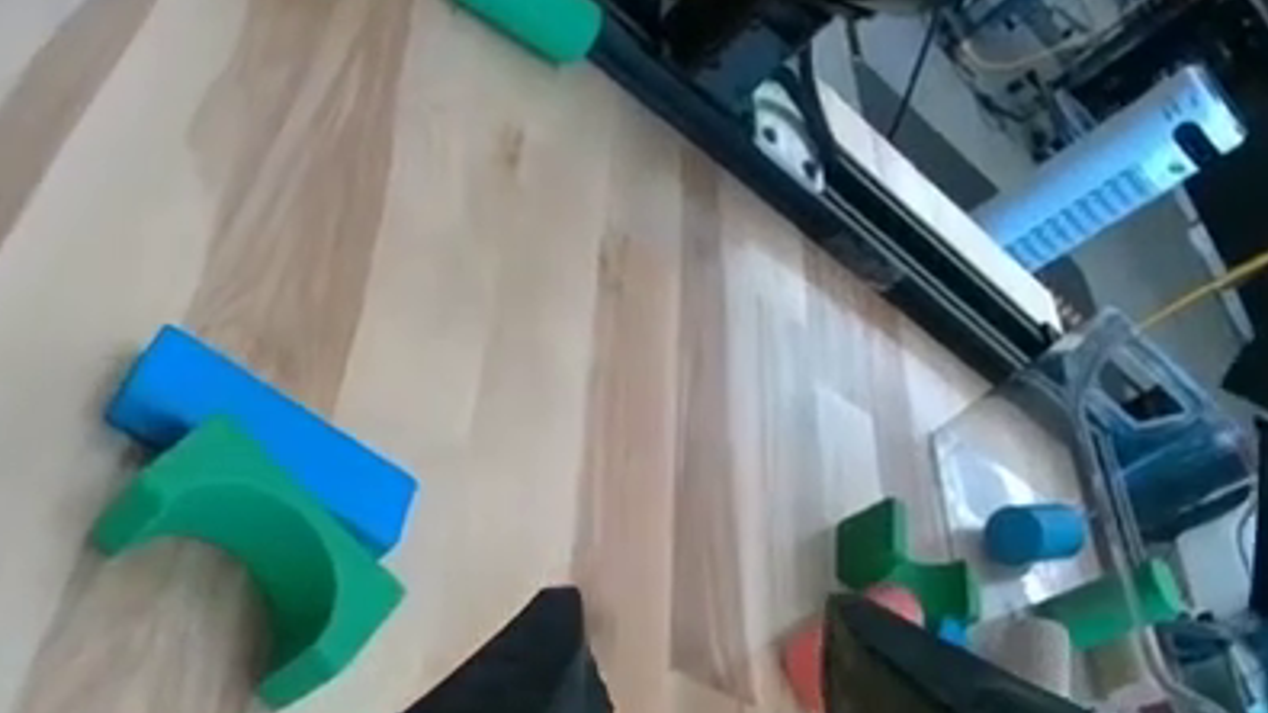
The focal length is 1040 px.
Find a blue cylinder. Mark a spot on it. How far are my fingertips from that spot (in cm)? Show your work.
Where the fingertips would meet: at (725, 638), depth ≈ 10.9 cm
Blue cylinder: at (1032, 531), depth ≈ 52.0 cm
Ahead = object depth - fingertip depth = 52.0 - 10.9 = 41.1 cm
Right of the fingertips ≈ 19.4 cm
Down from the fingertips ≈ 1.7 cm
Distance = √(ahead² + right² + down²) = √(41.1² + 19.4² + 1.7²) = 45.5 cm
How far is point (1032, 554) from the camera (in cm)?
52.2
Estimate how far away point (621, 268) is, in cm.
42.7
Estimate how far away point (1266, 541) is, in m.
0.392
